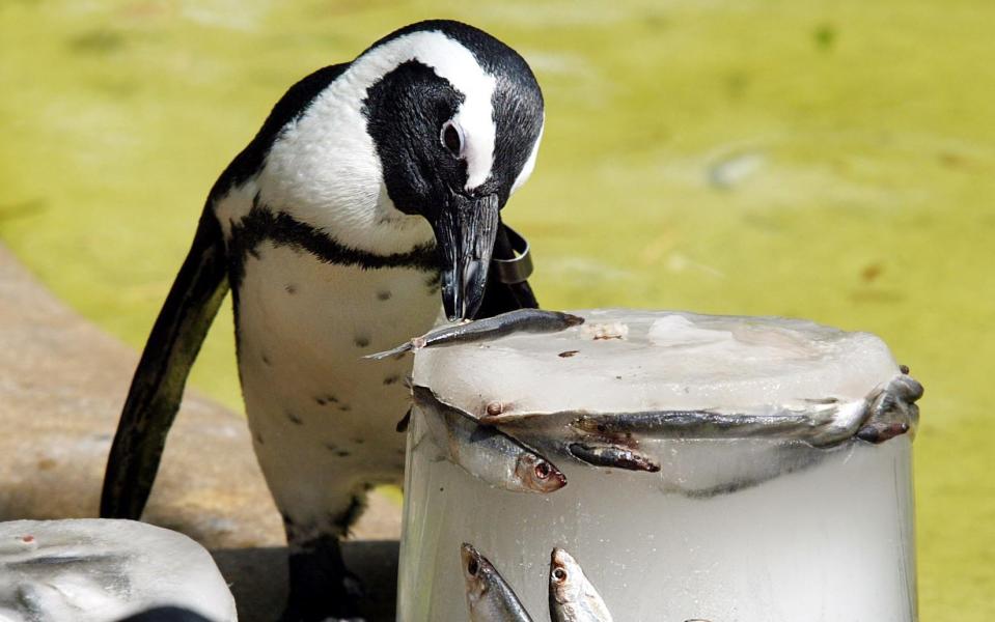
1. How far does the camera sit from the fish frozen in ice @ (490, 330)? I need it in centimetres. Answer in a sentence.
The distance between the lens and the fish frozen in ice @ (490, 330) is 131.9 cm.
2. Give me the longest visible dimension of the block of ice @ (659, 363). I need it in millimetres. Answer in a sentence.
The longest side of the block of ice @ (659, 363) is approximately 257 mm.
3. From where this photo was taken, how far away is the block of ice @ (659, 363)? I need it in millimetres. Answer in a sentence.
The camera sees the block of ice @ (659, 363) at a depth of 1270 mm.
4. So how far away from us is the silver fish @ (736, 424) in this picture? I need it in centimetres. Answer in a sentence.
In camera coordinates, the silver fish @ (736, 424) has a depth of 122.0 cm.
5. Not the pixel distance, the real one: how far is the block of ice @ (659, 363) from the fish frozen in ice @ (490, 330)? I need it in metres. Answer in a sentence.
The Euclidean distance from the block of ice @ (659, 363) to the fish frozen in ice @ (490, 330) measures 0.105 m.
